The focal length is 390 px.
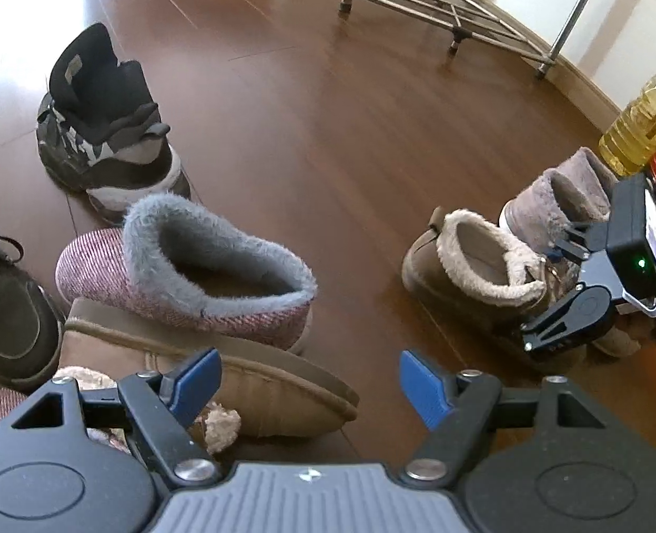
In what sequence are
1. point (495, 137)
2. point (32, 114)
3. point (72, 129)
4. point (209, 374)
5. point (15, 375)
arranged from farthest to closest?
point (495, 137) > point (32, 114) > point (72, 129) > point (15, 375) > point (209, 374)

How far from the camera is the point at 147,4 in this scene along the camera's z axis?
62.6 cm

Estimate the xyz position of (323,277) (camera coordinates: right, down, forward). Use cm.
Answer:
(-0.4, 1.1, 39.6)

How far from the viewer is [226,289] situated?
0.28 m

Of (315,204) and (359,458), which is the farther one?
(315,204)

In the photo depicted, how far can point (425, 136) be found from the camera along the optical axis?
21.17 inches

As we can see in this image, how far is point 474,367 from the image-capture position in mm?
379

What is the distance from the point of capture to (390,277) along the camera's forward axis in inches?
16.16

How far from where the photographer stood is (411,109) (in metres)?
0.56

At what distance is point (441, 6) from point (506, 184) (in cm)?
56.3

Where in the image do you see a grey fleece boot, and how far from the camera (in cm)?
(559, 193), 41.0 cm

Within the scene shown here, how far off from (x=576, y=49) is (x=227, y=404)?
0.97 metres

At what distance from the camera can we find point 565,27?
62.7 centimetres

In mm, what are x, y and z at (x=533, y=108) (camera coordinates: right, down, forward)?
(418, -316, 669)

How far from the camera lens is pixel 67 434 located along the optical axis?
0.200 feet

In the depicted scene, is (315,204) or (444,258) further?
(315,204)

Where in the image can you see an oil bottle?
(644, 120)

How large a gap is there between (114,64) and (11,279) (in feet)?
0.78

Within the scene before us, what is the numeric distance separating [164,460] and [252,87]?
0.56m
